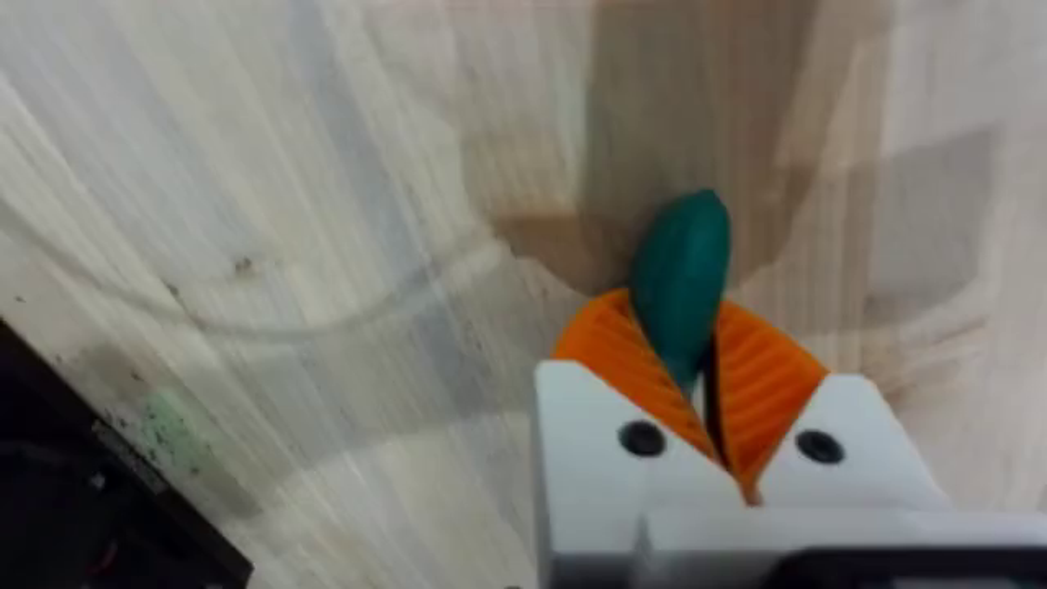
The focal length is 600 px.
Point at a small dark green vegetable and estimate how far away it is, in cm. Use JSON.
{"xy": [684, 282], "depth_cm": 17.8}
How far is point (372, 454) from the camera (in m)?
0.246
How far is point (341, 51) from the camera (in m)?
0.156
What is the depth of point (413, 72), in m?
0.160
